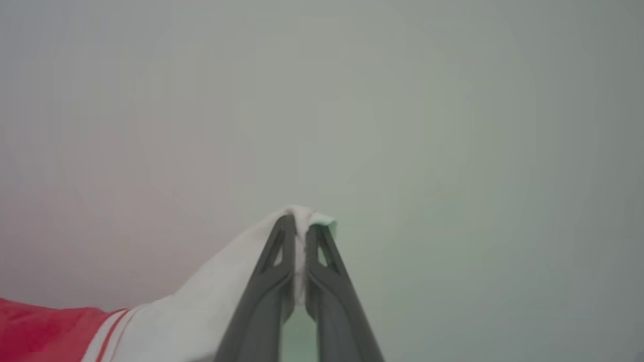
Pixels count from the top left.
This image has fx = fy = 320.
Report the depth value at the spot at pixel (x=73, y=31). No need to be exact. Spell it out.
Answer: Twenty-three centimetres.
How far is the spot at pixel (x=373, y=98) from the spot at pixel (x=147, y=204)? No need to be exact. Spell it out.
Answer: Nineteen centimetres.
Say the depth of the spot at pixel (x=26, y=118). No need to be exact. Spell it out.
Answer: Twenty centimetres.
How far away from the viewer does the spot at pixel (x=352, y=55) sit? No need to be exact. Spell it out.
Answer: Twenty-six centimetres.
